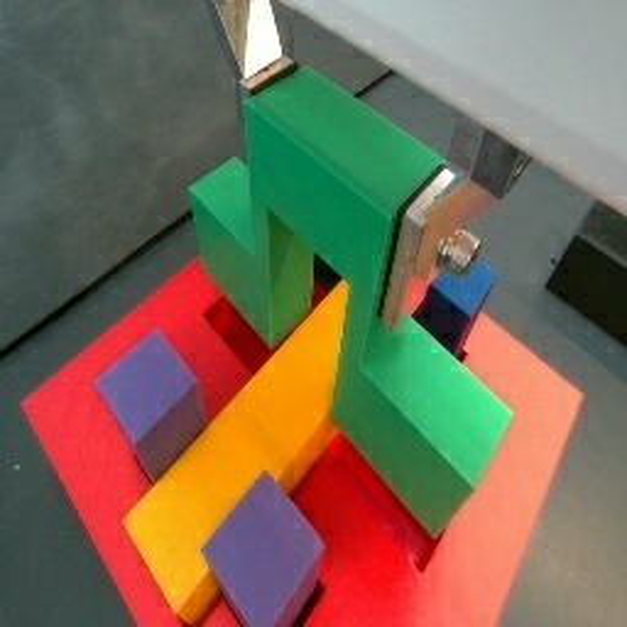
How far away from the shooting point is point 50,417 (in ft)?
0.674

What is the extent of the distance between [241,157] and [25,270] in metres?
0.203

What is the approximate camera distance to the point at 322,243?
0.447 feet

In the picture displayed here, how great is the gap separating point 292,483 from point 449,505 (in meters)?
0.078

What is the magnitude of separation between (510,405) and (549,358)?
11.5cm

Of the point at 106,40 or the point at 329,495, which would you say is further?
the point at 106,40

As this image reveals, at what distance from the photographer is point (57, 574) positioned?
0.218m

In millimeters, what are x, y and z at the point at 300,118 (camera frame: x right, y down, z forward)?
(-2, -50, 129)

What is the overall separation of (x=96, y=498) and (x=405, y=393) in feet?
0.501

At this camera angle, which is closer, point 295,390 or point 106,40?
point 295,390

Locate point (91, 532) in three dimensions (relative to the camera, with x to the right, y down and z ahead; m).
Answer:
(-0.101, 0.076, 0.179)

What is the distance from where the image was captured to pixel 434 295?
19.1cm

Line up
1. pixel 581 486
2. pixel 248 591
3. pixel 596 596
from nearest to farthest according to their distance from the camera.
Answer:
pixel 248 591 → pixel 596 596 → pixel 581 486

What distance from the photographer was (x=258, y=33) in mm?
135

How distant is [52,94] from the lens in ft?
0.968

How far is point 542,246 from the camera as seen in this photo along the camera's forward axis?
1.213ft

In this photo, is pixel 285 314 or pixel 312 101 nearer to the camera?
pixel 312 101

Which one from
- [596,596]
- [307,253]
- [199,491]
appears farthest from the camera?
[596,596]

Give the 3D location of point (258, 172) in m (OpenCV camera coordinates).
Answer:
(-0.018, -0.041, 0.147)

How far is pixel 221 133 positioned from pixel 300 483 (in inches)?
11.04

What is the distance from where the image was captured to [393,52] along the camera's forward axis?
0.073m

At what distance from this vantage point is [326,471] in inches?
7.82

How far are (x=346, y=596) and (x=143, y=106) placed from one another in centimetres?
32.7
